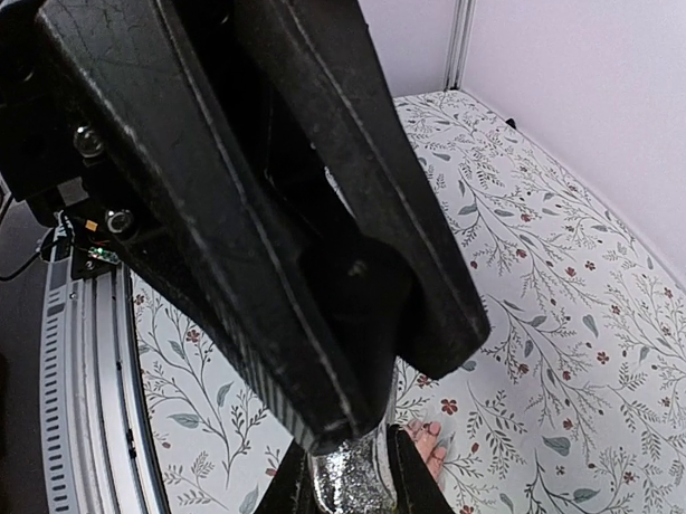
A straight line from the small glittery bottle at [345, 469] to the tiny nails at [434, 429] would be 10.1 inches long.
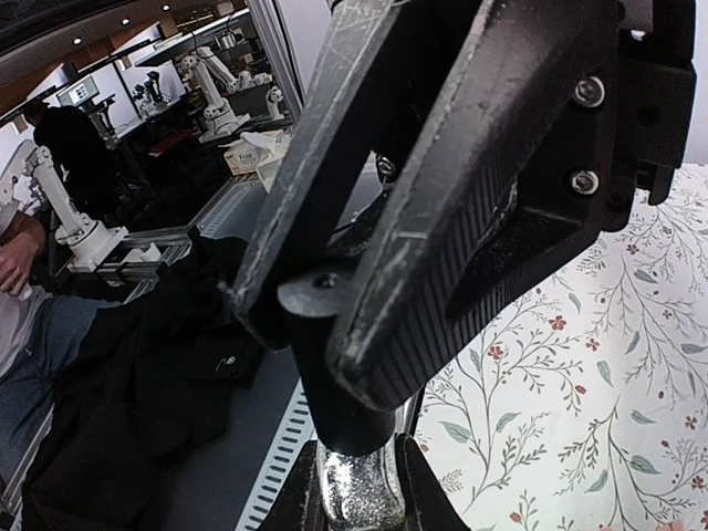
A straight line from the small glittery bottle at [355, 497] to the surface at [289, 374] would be 14.2 inches long.
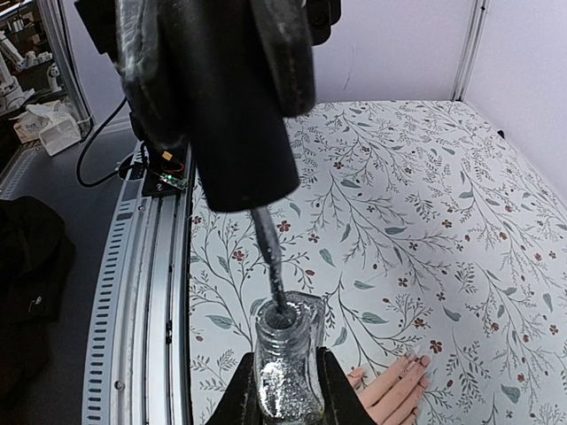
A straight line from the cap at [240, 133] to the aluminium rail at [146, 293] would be 14.6 inches long.
